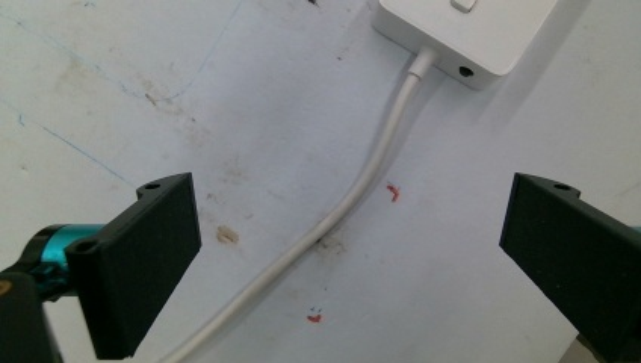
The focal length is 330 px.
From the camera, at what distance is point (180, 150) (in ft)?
0.714

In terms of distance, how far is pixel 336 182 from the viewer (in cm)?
21.1

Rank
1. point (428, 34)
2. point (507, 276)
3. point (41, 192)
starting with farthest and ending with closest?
point (41, 192) → point (507, 276) → point (428, 34)

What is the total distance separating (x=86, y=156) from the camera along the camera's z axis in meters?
0.222

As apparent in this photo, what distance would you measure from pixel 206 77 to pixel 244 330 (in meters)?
0.168

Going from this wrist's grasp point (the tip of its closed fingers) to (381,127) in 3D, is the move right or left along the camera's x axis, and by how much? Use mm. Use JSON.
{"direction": "right", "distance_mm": 29}

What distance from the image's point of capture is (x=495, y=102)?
0.672 ft

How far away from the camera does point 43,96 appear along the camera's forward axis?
22.4cm

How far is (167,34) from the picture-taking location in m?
0.219

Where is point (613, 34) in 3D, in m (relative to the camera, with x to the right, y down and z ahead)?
(0.181, -0.090, 0.201)

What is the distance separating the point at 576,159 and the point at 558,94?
42 mm

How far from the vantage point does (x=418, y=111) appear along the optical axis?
208mm

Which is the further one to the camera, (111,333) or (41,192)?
(41,192)

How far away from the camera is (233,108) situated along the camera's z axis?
215 millimetres

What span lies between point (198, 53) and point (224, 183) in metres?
0.089

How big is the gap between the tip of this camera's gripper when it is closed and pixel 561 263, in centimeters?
6.0

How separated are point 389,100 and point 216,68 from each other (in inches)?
4.53

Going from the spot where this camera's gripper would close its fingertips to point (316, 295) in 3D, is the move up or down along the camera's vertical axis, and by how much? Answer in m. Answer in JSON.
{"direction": "down", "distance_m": 0.067}

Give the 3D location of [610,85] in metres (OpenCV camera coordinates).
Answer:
(0.180, -0.059, 0.201)

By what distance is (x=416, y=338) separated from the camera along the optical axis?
20.6cm

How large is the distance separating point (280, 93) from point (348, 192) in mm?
78

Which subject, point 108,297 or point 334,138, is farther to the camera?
point 334,138

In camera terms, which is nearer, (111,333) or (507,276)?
(111,333)

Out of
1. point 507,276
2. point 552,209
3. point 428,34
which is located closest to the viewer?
point 552,209

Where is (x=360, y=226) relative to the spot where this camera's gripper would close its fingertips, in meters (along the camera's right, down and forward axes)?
(0.016, 0.022, 0.097)

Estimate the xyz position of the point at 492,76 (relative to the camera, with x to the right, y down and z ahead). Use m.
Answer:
(0.097, -0.058, 0.181)

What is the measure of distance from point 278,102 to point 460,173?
12.4cm
